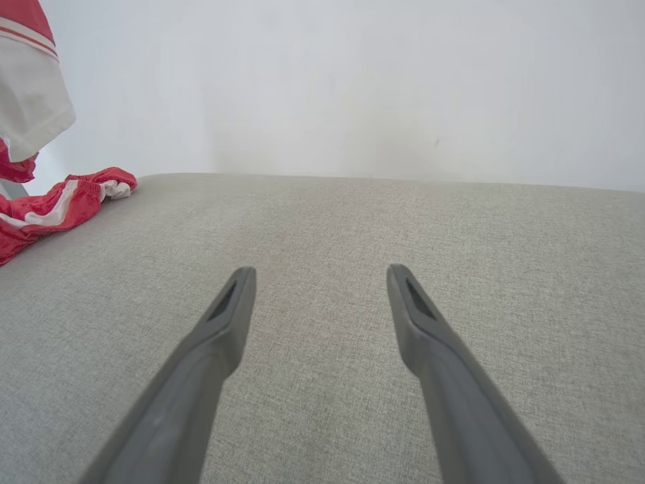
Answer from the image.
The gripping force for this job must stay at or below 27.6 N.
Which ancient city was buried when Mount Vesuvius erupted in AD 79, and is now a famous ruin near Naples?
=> That city was Pompeii.
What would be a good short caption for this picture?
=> Gripper above a plain fabric-like surface
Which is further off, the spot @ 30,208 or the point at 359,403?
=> the spot @ 30,208
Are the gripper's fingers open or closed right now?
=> Open
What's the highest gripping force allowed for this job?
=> The highest gripping force allowed is 27.6 N.
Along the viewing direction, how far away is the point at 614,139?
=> about 18.5 inches
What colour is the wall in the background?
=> The wall is white.
